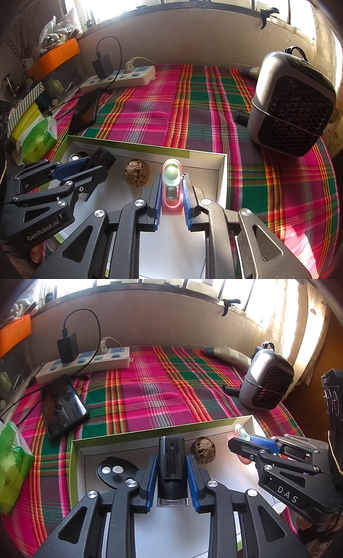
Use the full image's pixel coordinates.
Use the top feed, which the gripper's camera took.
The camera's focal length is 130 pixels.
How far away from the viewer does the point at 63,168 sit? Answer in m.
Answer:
It's roughly 0.110 m from the lens.
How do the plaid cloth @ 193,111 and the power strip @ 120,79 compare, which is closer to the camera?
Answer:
Closer: the plaid cloth
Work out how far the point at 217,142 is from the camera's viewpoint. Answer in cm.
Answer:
Looks like 17.6 cm.
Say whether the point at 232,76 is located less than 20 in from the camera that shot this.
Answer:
Yes
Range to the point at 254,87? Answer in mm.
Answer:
It's 255 mm away.
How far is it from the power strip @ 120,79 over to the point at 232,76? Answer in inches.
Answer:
They're about 11.7 in apart.
